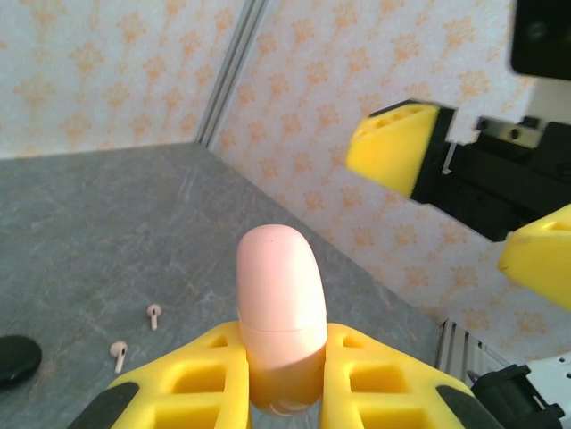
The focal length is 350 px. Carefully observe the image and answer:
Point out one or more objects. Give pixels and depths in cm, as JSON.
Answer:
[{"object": "smooth oval charging case", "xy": [278, 304], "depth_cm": 7.4}]

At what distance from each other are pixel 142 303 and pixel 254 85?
592mm

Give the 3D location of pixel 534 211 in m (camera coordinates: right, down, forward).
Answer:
(0.129, -0.002, 0.177)

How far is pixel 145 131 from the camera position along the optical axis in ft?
2.517

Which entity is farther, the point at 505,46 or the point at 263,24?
the point at 263,24

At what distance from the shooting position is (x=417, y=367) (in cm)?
6.8

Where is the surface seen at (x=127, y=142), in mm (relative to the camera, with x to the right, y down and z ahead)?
(-328, -155, 743)

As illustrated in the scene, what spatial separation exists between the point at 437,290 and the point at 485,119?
616 mm

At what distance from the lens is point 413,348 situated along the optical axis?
61.0cm

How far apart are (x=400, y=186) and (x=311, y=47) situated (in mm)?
637

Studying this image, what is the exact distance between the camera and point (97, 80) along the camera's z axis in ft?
1.990

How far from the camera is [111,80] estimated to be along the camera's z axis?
2.063 feet

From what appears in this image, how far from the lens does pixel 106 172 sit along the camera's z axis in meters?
0.618

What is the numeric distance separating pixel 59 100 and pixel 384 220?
2.134ft

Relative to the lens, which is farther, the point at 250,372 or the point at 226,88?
the point at 226,88

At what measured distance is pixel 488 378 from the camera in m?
0.416

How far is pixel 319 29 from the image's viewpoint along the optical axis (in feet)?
2.405

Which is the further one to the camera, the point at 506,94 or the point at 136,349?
the point at 506,94
